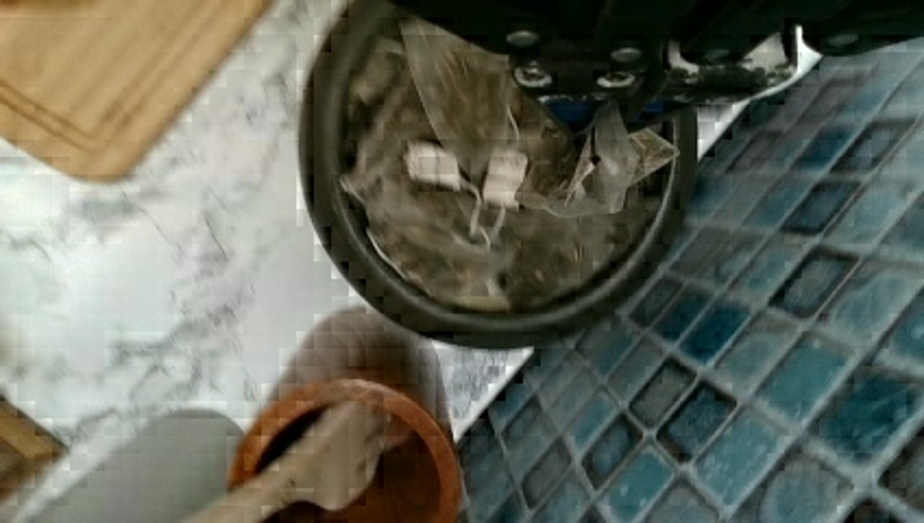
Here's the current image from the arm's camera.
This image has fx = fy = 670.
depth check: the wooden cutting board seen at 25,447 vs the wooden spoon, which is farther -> The wooden cutting board
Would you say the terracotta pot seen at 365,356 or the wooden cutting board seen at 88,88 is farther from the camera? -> The wooden cutting board
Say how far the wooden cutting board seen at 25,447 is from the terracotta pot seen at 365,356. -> 23 cm
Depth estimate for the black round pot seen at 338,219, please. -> 25 cm
